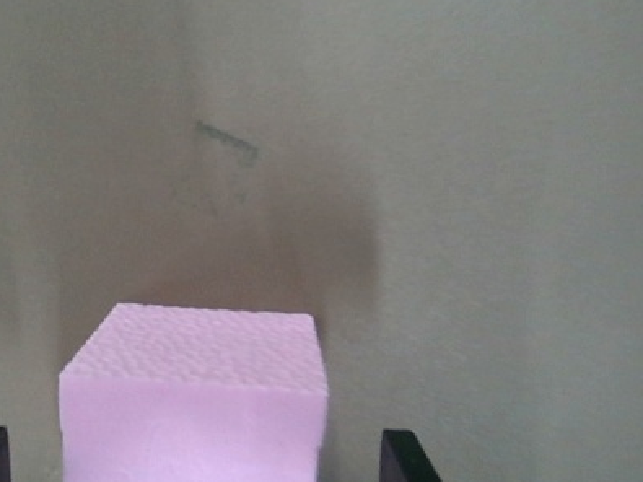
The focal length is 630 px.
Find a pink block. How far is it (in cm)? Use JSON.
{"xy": [194, 407], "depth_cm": 13.5}
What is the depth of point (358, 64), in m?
0.18
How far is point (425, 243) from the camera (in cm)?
18.7
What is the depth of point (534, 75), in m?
0.18
